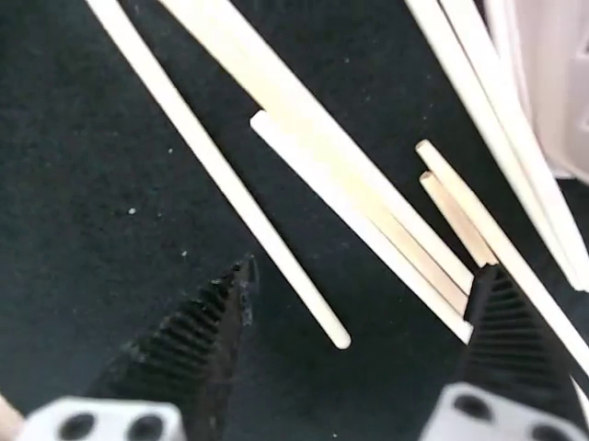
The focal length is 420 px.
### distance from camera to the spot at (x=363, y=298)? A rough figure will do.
Around 14 centimeters.

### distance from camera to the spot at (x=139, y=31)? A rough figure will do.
Around 10 centimeters.

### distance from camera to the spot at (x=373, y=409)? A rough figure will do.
Around 17 centimeters.

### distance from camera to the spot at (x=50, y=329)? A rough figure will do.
Around 14 centimeters.

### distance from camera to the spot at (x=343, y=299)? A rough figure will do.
Around 14 centimeters.

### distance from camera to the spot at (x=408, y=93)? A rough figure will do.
Around 11 centimeters.

